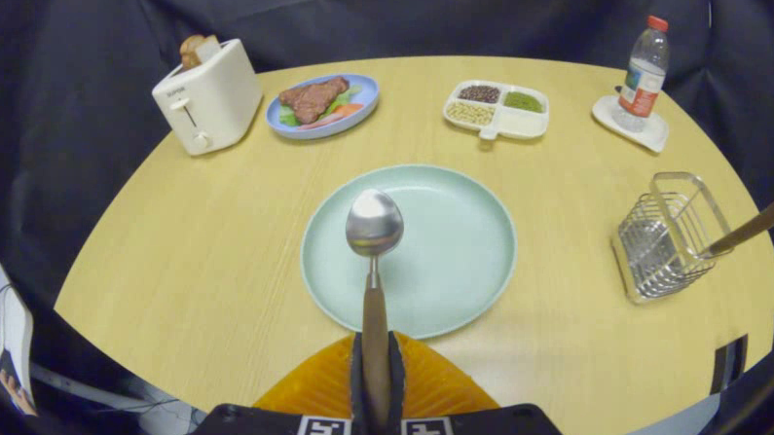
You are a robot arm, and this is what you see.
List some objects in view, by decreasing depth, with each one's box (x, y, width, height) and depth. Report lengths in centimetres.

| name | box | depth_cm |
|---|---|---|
| blue oval plate | [266, 73, 113, 67] | 54.9 |
| steak | [279, 76, 71, 49] | 53.3 |
| white toaster | [152, 39, 110, 117] | 44.7 |
| white small tray | [442, 80, 107, 60] | 43.1 |
| light green plate | [301, 165, 216, 174] | 29.3 |

